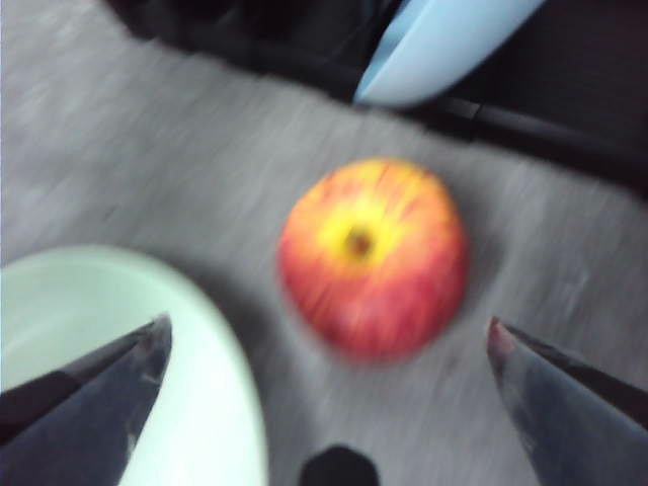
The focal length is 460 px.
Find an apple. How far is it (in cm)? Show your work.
Position in the image: (372, 252)
Edge pixels: (326, 177), (430, 339)
Span in the image = sqrt((430 - 326)**2 + (339 - 177)**2) = 193 px
Physical span ~ 6.8 cm
Distance = focal length * physical span / span in the image = 460 * 6.8 / 193 = 16.2 cm
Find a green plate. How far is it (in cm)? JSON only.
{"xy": [71, 299], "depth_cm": 24.1}
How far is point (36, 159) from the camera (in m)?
0.277
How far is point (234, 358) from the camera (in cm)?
19.0
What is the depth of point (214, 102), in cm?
26.6
